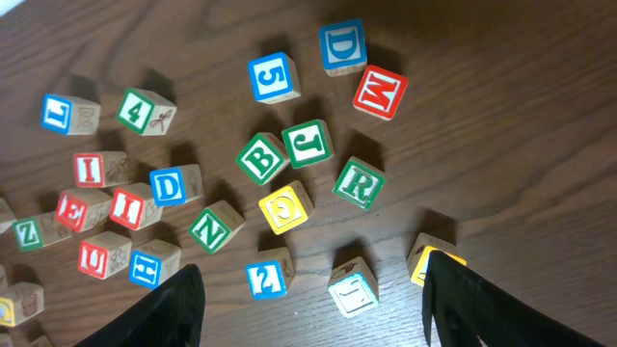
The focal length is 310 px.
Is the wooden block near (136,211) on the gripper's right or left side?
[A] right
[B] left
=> B
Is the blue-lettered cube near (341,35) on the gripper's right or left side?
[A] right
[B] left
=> A
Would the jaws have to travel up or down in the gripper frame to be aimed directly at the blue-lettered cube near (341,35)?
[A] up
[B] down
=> A
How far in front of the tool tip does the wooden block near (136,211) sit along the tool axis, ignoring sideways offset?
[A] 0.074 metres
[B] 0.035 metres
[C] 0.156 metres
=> C
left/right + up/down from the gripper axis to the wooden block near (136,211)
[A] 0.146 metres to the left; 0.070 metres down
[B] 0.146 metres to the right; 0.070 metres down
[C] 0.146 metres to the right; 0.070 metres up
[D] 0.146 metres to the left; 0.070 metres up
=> A
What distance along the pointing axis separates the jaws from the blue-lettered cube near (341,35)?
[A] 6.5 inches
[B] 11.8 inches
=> A
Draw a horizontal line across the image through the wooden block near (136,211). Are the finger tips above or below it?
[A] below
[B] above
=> A
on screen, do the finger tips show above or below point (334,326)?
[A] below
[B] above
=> B
